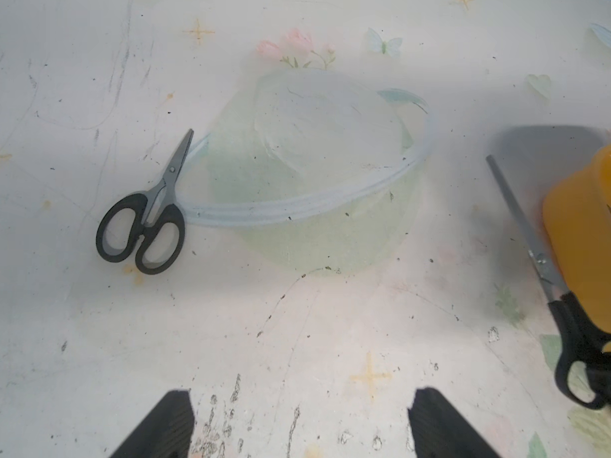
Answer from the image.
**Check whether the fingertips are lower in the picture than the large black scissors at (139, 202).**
yes

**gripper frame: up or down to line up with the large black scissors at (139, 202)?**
down

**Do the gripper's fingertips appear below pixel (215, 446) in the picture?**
no

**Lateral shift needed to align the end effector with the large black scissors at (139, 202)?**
12.2 centimeters left

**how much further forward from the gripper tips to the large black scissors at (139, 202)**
16.5 centimeters

